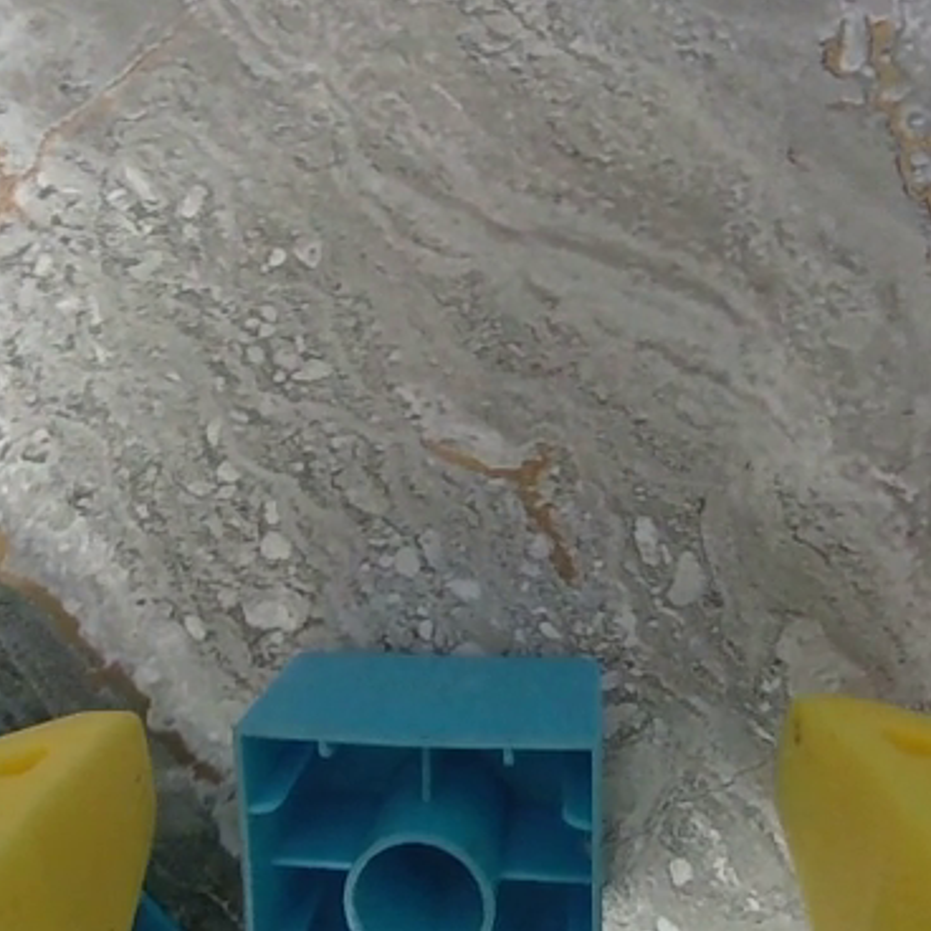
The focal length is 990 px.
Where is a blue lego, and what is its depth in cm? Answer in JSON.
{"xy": [418, 793], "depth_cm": 8.7}
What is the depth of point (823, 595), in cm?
10.0
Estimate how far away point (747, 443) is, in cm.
10.0
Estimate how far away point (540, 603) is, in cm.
10.4
